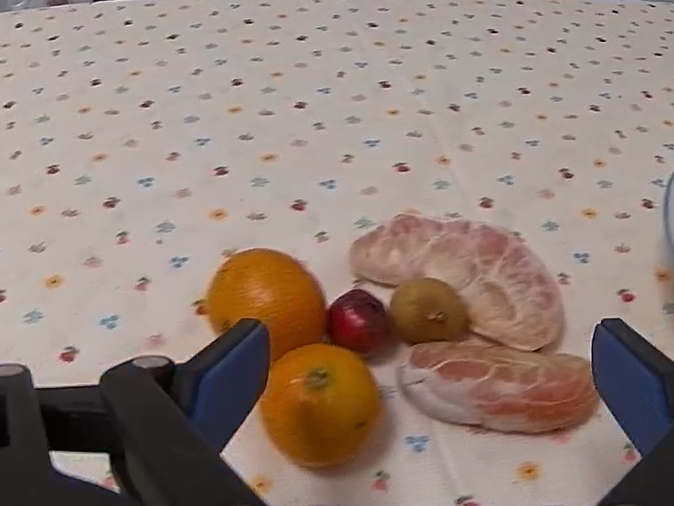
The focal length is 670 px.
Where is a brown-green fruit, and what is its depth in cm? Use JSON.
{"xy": [428, 311], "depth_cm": 23.4}
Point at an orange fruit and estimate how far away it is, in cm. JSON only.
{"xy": [318, 403], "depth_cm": 18.4}
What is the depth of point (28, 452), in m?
0.066
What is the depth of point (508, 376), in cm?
21.2
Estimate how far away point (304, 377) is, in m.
0.189
